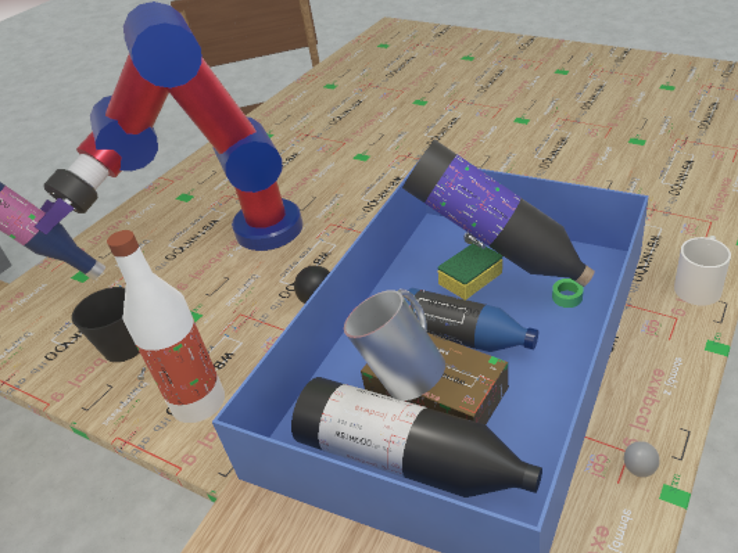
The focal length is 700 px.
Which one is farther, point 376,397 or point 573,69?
point 573,69

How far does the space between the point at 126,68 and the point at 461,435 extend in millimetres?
743

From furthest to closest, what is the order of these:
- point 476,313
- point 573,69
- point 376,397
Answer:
point 573,69, point 476,313, point 376,397

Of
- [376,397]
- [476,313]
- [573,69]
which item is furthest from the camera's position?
[573,69]

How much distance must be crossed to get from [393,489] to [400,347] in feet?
0.534

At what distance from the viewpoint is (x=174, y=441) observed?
996mm

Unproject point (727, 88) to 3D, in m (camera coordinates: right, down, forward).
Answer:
(0.826, -0.435, 1.510)

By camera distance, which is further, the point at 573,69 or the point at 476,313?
the point at 573,69

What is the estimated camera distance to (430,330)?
40.18 inches

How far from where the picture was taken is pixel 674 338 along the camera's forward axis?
3.237ft

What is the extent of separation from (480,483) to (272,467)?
0.821 ft

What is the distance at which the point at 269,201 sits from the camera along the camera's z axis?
4.122 ft

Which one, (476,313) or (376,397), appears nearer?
(376,397)

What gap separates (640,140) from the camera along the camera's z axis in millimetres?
1395

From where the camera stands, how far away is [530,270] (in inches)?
39.96

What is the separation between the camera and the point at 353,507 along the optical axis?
83.5 centimetres

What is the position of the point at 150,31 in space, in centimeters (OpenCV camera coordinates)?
(-30.3, -34.4, 100.6)

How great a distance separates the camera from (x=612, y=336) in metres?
0.961

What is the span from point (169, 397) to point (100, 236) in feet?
1.769

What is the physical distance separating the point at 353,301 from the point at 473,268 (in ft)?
0.667

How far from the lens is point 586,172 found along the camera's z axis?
4.382 feet

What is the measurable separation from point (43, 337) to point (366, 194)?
60.8cm

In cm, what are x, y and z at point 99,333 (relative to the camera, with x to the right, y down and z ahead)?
(-38.9, 8.2, 107.1)
